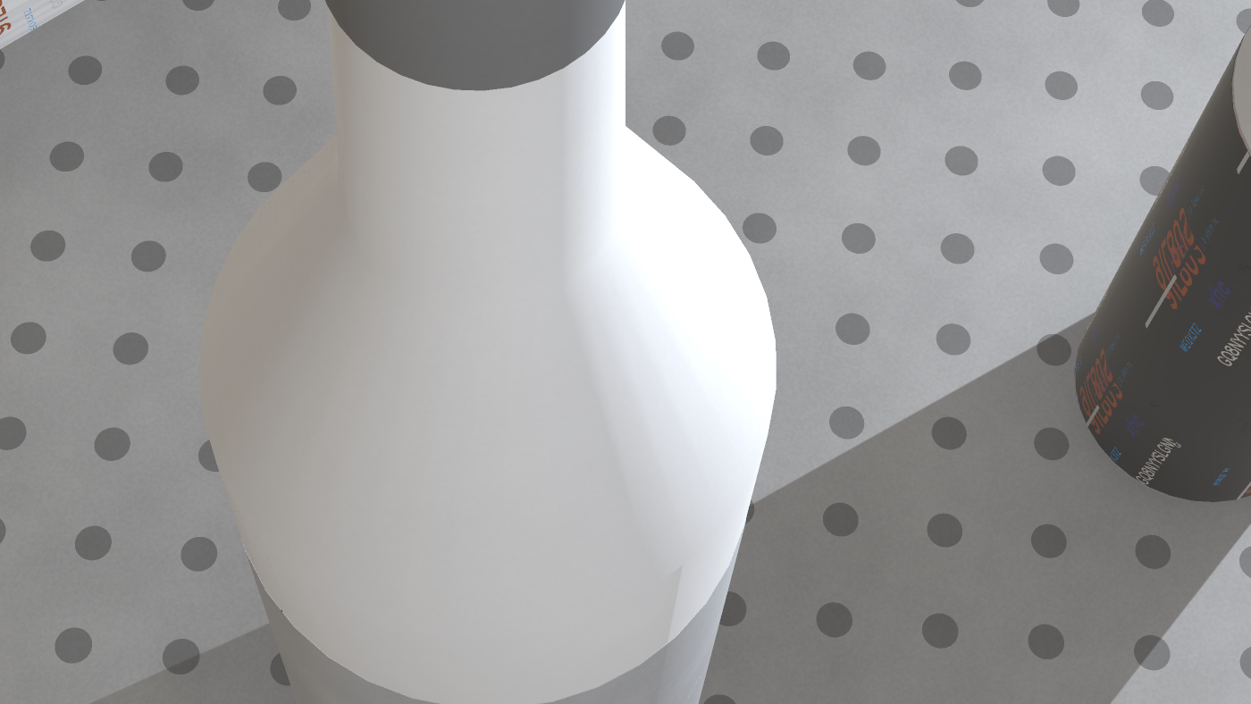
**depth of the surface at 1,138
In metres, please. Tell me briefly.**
Somewhere near 0.534 metres.

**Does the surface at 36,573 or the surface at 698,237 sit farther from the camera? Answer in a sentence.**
The surface at 36,573 is more distant.

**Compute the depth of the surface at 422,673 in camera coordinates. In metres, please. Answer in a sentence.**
Its depth is about 0.321 metres.

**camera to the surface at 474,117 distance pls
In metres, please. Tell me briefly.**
Somewhere near 0.226 metres.

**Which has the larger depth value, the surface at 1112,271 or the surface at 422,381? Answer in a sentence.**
I'd go with the surface at 1112,271.

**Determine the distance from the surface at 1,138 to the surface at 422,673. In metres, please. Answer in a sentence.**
It's about 0.256 metres.

